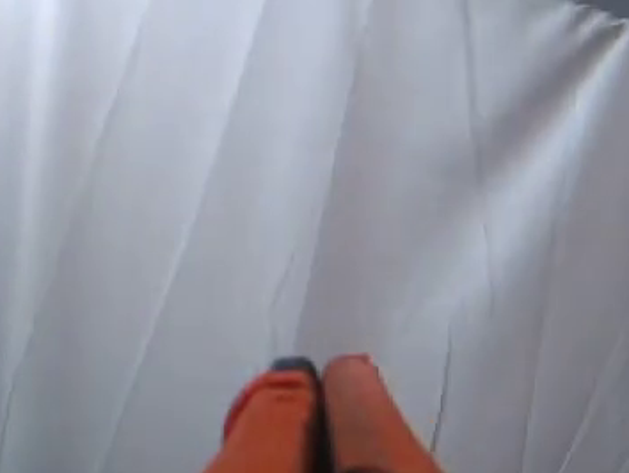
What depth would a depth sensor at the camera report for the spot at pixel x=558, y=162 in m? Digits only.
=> 0.932
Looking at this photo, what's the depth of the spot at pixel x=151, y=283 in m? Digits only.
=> 0.846
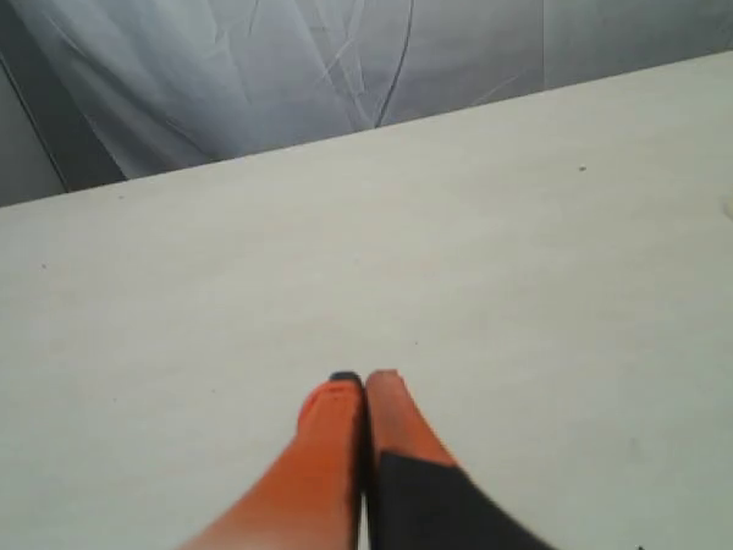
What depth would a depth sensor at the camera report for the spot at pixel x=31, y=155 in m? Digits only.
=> 0.879
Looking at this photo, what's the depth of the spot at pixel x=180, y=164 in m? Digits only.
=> 0.938
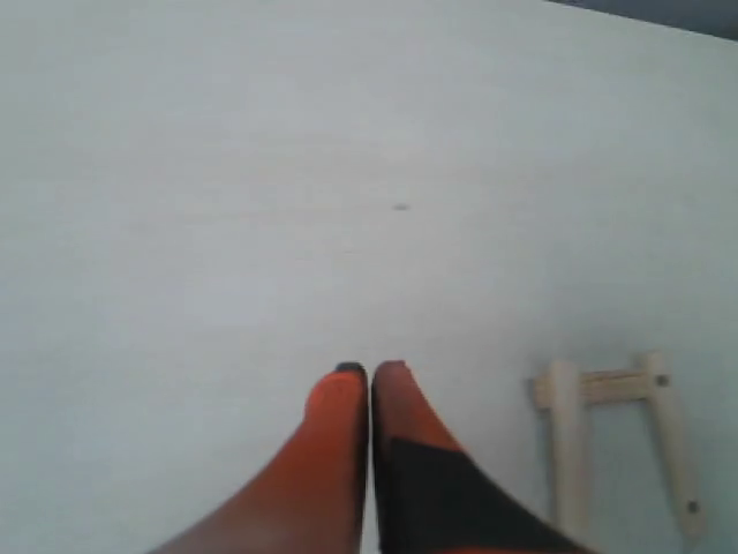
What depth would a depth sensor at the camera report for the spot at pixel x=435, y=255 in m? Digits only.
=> 0.352
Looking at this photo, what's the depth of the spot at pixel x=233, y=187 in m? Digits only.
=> 0.316
